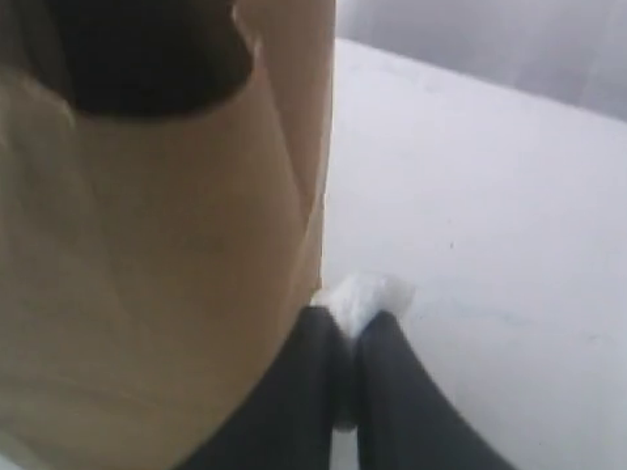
What's the range from the camera to the point at column 456, row 342?
A. 19.3 cm
B. 84.3 cm
C. 176.0 cm
D. 40.3 cm
Answer: D
Between the point at column 360, row 119 and the point at column 588, row 267, which is at greater depth?
A. the point at column 588, row 267
B. the point at column 360, row 119
Answer: B
From this vantage point, how far off is the point at column 444, row 71?
A. 60.0 cm
B. 112.1 cm
C. 209.5 cm
Answer: A
From the camera, how far is the point at column 390, row 105?
A. 56.3 cm
B. 120.0 cm
Answer: A
Report the point-to-point distance between the point at column 390, row 105 and the point at column 588, row 267.
A. 2.5 cm
B. 5.2 cm
C. 10.7 cm
D. 22.0 cm
Answer: D
Quick sanity check: the point at column 254, row 401 more than 10 cm out from the camera?
A. Yes
B. No
Answer: B
How far into the scene is the point at column 570, row 364, counting from the camera?
A. 39.4 cm
B. 113.4 cm
C. 192.3 cm
D. 66.8 cm
Answer: A
